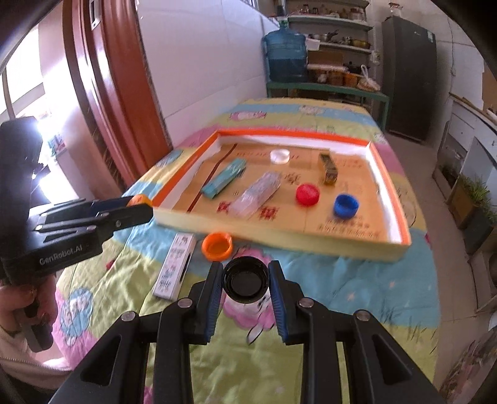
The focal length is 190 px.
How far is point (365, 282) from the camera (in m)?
0.150
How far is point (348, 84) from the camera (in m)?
0.872
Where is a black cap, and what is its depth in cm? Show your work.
Position in the image: (246, 280)
Edges: (246, 255), (246, 304)
Size in pixels = 304 - 255 = 49 px
Real size ≈ 3.1 cm
Depth = focal length * real size / size in pixels = 190 * 3.1 / 49 = 12.0 cm
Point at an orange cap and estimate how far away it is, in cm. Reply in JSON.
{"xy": [217, 245], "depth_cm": 19.8}
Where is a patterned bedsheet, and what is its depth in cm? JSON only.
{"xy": [357, 280], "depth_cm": 15.3}
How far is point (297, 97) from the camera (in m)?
1.643
